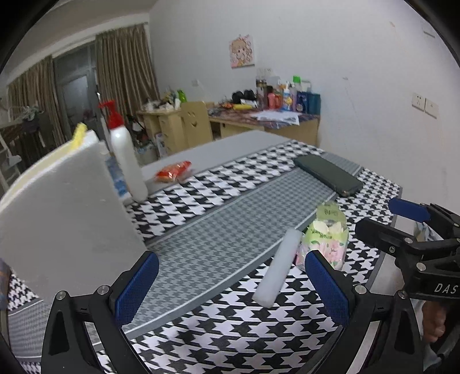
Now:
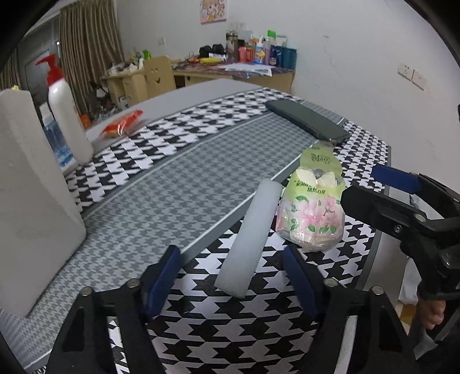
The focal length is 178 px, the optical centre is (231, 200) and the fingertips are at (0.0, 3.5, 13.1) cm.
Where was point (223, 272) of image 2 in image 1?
[258, 290]
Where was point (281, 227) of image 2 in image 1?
[299, 263]
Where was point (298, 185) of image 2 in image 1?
[313, 232]
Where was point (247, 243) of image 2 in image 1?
[276, 271]
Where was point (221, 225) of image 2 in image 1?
[258, 260]
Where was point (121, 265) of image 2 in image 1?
[181, 283]
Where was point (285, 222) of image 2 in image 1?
[303, 259]
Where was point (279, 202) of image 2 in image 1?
[299, 245]
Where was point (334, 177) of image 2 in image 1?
[340, 226]
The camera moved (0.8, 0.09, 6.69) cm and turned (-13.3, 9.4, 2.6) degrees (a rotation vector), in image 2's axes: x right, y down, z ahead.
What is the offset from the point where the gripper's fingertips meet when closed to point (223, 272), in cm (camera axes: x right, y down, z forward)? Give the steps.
Same point in image 1: (258, 290)
Lens distortion: too large to triangulate
Estimated depth: about 11.3 cm
Right of the camera: about -0.5 cm
Down from the camera: about 4.8 cm
From the fingertips = (right, down, depth) - fingertips = (-0.5, 4.8, 11.3) - (0.0, 3.5, 13.1) = (-0.5, 1.3, -1.8) cm
Between the fingers? yes
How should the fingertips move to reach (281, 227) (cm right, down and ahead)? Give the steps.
Same point in image 1: (299, 263)
Lens distortion: too large to triangulate
Estimated depth: about 13.7 cm
Right of the camera: about 4.0 cm
Down from the camera: about 2.2 cm
From the fingertips = (right, down, depth) - fingertips = (4.0, 2.2, 13.7) - (0.0, 3.5, 13.1) = (4.0, -1.3, 0.6) cm
Between the fingers? maybe
